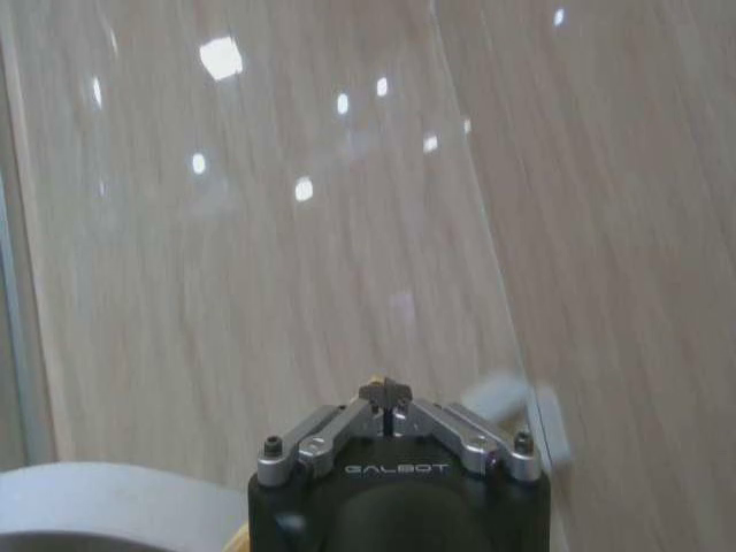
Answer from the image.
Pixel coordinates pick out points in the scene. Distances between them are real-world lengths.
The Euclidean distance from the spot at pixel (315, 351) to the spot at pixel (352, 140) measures 0.274 m.
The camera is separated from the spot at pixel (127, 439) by 0.621 m.
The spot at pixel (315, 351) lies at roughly 0.614 m from the camera.
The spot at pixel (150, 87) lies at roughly 0.674 m from the camera.
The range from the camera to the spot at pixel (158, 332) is 0.632 m.
